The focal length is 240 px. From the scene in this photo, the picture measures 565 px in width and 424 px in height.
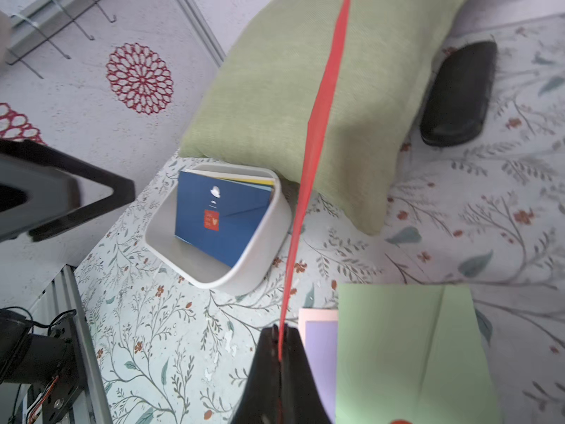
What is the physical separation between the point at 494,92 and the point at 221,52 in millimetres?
762

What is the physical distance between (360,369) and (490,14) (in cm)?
51.9

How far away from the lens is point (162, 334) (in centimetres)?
34.1

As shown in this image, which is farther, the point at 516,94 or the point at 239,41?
the point at 239,41

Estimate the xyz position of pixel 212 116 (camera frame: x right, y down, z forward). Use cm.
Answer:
(-11.2, -14.3, 37.7)

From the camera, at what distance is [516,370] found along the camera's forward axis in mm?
170

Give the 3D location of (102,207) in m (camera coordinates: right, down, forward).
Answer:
(-0.122, -0.003, 0.159)

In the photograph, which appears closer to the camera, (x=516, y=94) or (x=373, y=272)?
(x=373, y=272)

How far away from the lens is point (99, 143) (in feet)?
2.060

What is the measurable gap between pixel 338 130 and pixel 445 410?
0.227 m

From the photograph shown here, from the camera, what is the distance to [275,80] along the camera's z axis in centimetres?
29.8

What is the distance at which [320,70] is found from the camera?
0.265 m

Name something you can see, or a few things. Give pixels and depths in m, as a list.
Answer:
- white plastic storage box (266, 235): 0.278 m

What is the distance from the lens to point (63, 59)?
1.771ft

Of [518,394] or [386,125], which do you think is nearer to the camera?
[518,394]

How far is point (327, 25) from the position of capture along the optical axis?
0.946 feet

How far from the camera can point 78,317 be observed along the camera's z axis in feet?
1.511

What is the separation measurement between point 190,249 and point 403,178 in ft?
1.101
